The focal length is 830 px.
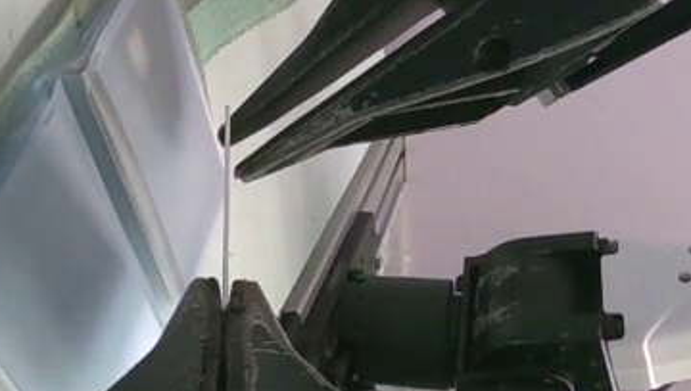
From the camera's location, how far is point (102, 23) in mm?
190

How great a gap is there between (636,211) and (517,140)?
120 millimetres

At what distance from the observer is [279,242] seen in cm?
38.1

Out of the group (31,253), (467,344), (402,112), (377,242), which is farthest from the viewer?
(377,242)

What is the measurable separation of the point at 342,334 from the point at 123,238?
267 mm

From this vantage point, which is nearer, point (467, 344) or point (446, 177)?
point (467, 344)

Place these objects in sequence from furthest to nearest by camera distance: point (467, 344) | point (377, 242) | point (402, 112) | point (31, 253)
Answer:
point (377, 242) > point (467, 344) > point (402, 112) > point (31, 253)

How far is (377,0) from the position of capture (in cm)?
19.7

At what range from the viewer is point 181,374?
9.6cm

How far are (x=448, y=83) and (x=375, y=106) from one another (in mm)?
19

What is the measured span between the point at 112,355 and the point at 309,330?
218mm

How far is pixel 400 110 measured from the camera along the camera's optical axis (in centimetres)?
23.2

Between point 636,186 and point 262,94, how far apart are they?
1.956 ft

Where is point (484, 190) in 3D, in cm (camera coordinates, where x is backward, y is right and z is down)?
(-77.6, 12.3, -0.4)

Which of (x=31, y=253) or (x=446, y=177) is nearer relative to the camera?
(x=31, y=253)

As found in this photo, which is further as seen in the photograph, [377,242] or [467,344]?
[377,242]

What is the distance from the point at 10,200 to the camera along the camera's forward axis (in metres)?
0.156

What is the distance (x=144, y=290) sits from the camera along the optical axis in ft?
0.701

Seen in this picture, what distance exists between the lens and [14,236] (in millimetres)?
158

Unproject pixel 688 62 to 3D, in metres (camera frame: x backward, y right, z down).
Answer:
(-0.703, 0.271, -0.107)

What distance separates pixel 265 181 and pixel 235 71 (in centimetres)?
5.9

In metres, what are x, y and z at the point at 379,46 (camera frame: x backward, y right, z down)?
(-0.210, 0.008, -0.037)

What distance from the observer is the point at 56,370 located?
0.174 metres
